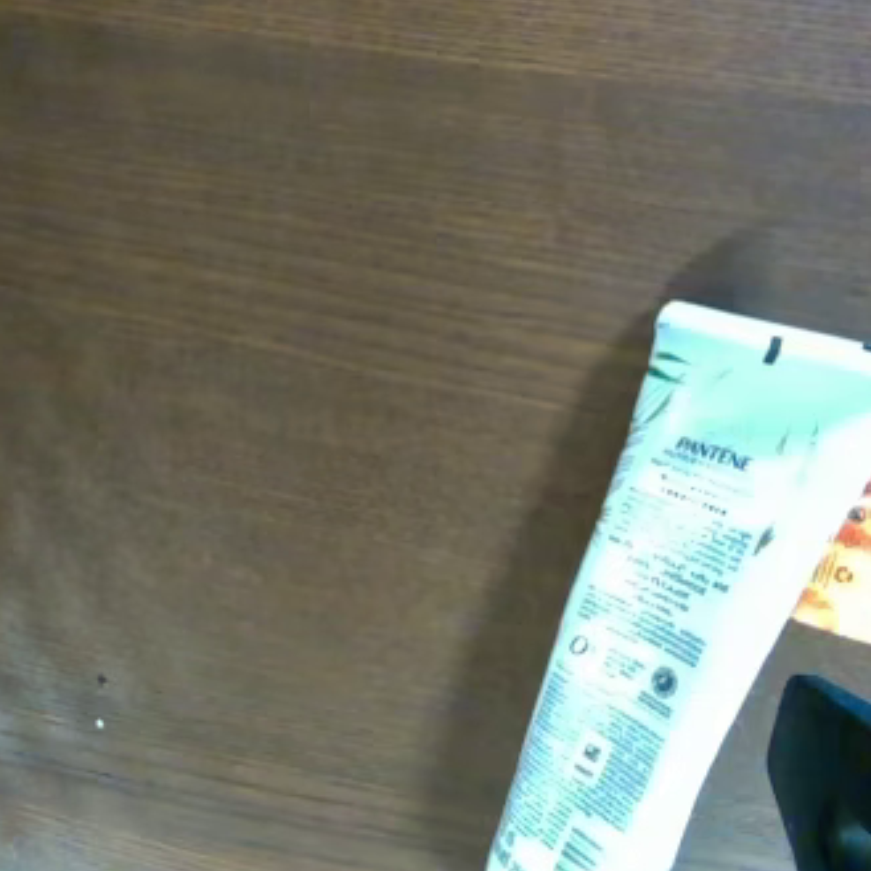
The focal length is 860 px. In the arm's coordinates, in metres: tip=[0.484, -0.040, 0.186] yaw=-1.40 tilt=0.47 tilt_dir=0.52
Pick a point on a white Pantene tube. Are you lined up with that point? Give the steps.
White Pantene tube: pixel (771, 409)
Going straight down, the gripper lands at: (449, 517)
Error right in the picture: about 0.088 m
Error up in the picture: about 0.036 m
Picture right, in the arm's axes = (cos(yaw), sin(yaw)) = (cos(-1.40), sin(-1.40)) = (0.170, -0.985)
Picture up, in the arm's axes = (-sin(yaw), cos(yaw)) = (0.985, 0.170)
Move = error right * picture right + error up * picture up = 0.088 * (0.170, -0.985) + 0.036 * (0.985, 0.170) = (0.050, -0.081) m
New position = tip + move = (0.484, -0.040) + (0.050, -0.081) = (0.534, -0.121) m
Length of the move = sqrt(0.050^2 + (-0.081)^2) = 0.095 m
Lined up (within 0.02 m)? 0.095 >= 0.02, so no
